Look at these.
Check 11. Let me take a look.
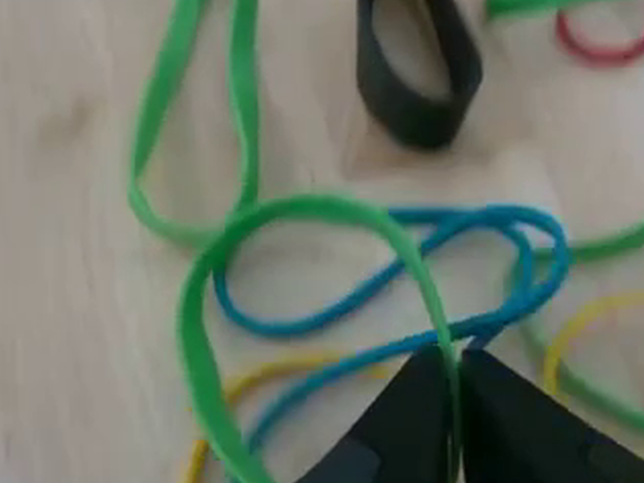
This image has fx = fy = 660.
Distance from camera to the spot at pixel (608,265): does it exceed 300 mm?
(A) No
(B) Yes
A
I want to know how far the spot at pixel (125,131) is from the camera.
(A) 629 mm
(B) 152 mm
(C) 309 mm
B
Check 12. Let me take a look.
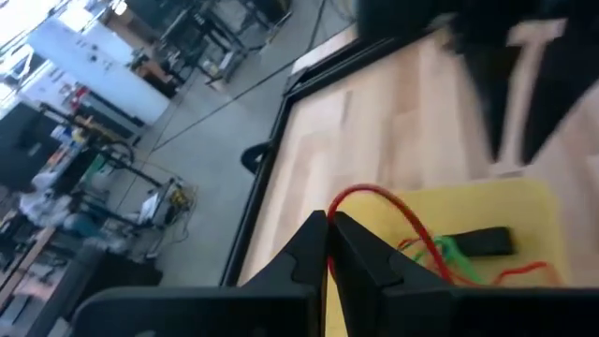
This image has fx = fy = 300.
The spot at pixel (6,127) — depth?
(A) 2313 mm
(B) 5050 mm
A
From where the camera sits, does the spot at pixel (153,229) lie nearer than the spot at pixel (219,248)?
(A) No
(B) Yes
A
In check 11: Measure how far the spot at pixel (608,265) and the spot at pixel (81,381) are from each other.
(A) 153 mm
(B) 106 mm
B
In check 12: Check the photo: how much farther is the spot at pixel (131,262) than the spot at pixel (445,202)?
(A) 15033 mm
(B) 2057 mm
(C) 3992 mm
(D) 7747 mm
B
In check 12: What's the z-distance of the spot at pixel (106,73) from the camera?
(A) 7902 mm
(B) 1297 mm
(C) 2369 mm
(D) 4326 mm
D
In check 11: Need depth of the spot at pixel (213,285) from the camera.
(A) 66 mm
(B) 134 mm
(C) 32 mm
B
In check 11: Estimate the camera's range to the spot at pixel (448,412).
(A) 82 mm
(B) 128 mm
A
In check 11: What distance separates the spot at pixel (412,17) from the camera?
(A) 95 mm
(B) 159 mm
B
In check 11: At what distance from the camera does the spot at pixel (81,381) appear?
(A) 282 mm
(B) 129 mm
B
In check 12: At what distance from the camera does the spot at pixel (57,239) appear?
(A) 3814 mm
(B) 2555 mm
B
